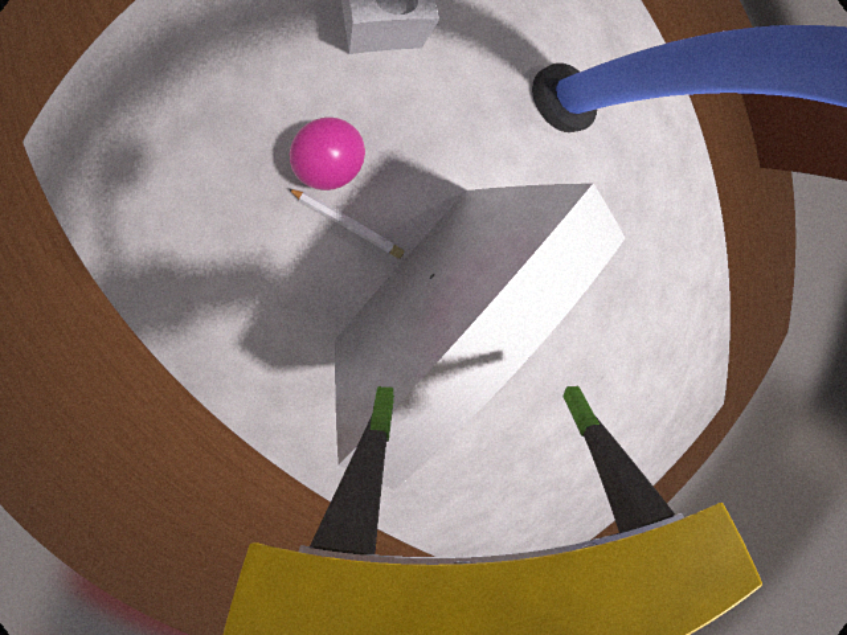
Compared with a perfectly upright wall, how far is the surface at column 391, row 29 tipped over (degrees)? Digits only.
0

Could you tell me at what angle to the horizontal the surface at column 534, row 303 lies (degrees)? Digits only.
0

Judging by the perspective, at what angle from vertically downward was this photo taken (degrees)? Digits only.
24

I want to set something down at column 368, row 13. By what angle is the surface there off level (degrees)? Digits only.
1

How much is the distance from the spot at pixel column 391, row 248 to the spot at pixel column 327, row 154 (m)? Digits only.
0.12

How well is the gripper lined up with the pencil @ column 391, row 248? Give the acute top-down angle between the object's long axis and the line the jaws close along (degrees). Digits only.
32

